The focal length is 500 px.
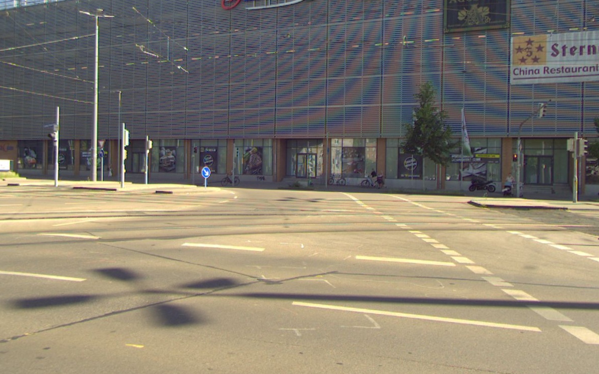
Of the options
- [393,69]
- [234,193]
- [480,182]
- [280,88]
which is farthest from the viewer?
[280,88]

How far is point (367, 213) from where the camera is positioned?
15231mm

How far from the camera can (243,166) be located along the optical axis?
5358 cm

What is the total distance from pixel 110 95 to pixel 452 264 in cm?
5700

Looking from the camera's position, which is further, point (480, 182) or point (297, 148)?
point (297, 148)

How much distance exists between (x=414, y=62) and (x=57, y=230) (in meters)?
43.5

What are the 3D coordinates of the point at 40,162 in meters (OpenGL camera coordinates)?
(-34.00, 3.02, -61.38)

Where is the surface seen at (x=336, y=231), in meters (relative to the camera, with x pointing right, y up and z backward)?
(0.74, -0.89, -10.50)

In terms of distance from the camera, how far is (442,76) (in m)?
47.3

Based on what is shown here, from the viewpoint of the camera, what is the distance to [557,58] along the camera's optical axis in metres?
44.7

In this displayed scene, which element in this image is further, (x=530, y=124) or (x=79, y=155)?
(x=79, y=155)

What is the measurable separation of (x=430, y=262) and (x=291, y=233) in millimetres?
2994

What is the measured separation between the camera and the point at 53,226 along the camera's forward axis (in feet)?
31.5

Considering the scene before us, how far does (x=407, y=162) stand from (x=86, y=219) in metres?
40.9

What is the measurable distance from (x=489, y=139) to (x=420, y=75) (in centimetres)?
813

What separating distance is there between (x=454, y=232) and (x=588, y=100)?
39.7 metres

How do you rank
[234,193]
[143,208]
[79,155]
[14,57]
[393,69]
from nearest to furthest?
[143,208] → [234,193] → [393,69] → [79,155] → [14,57]

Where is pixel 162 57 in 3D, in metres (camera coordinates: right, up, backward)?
(-15.81, 14.40, -55.44)

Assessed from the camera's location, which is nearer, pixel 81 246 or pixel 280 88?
pixel 81 246

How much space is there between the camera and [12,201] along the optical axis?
50.0ft

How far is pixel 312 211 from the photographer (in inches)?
596

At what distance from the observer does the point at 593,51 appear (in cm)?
4397

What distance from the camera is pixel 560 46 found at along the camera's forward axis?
44518 mm
